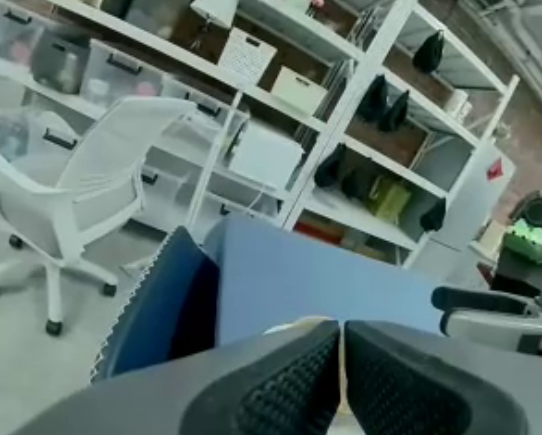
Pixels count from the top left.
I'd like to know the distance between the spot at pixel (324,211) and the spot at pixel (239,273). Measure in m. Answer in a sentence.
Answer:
That's roughly 1.20 metres.
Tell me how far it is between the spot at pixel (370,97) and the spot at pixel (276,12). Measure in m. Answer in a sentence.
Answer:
My estimate is 0.63 metres.
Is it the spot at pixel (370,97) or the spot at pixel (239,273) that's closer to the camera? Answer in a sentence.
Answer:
The spot at pixel (239,273) is in front.
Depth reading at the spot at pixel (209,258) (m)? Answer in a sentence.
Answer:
It's 0.48 metres away.
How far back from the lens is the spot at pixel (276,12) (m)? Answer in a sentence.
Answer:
The spot at pixel (276,12) sits about 1.13 metres away.
